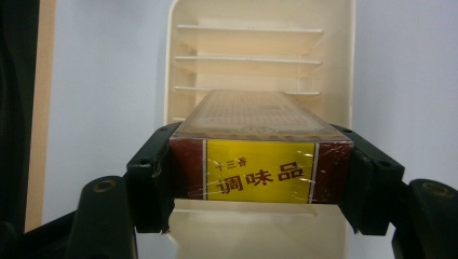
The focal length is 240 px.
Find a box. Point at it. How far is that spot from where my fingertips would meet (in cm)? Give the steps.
Where the fingertips would meet: pixel (247, 143), depth ~ 11.2 cm
Box: pixel (259, 153), depth ~ 7.6 cm
Forward = object depth - fingertip depth = 7.6 - 11.2 = -3.6 cm
Right of the fingertips ~ 0.1 cm
Down from the fingertips ~ 0.1 cm
Straight-line distance = sqrt(forward**2 + right**2 + down**2) = sqrt((-3.6)**2 + 0.1**2 + 0.1**2) = 3.6 cm
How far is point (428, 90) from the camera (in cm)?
25.9
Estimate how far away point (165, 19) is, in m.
0.258
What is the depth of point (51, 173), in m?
0.257
